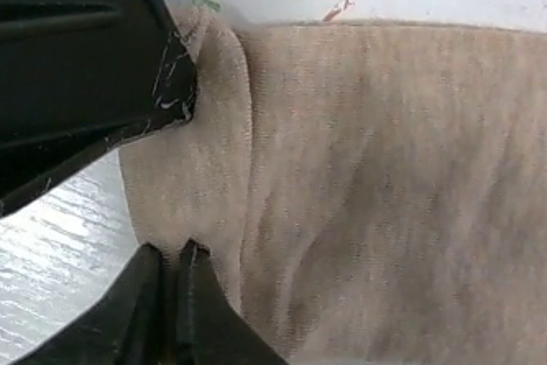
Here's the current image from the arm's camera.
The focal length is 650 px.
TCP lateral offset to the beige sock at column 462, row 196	right by 0.065 metres
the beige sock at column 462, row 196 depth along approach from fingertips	0.010 metres
